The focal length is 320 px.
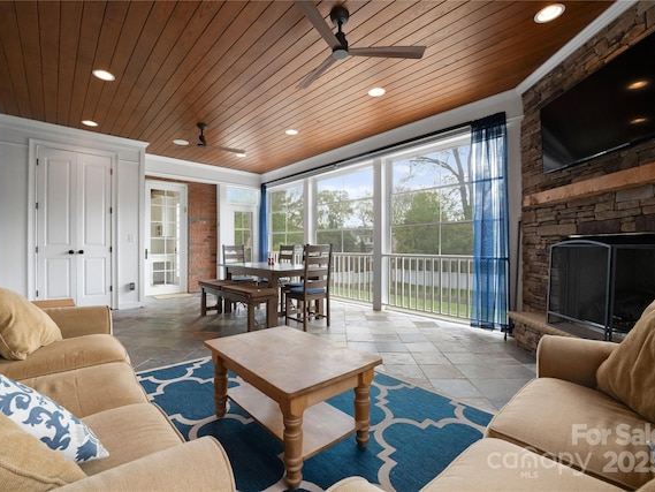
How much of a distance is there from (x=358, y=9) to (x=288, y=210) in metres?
4.92

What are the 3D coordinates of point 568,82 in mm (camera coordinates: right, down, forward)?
(2015, -1371, 2754)

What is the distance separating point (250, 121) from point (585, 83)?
3.39 m

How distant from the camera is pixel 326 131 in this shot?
461 cm

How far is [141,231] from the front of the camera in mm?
5019

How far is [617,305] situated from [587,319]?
28 cm

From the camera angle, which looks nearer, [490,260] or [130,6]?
[130,6]

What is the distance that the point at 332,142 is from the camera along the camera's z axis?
16.9 ft

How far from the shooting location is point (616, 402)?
1263mm

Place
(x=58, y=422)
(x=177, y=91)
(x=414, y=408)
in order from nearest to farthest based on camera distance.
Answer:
(x=58, y=422)
(x=414, y=408)
(x=177, y=91)

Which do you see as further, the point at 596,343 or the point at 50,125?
the point at 50,125

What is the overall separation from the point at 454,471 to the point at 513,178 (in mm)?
3373

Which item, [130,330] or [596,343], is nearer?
[596,343]

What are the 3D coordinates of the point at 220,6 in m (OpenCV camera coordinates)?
(-0.70, -1.56, 2.10)

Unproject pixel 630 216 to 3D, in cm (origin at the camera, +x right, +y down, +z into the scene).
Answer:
(208, -21, 227)

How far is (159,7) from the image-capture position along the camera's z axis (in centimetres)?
211

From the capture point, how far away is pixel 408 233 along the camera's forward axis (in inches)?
188

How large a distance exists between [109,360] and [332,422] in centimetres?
119

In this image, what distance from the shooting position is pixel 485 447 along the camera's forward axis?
101 cm

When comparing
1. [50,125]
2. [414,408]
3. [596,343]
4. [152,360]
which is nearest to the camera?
[596,343]

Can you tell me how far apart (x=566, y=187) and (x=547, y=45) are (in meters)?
1.14

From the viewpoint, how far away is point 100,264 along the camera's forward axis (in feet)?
15.4

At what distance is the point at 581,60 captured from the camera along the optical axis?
8.50ft
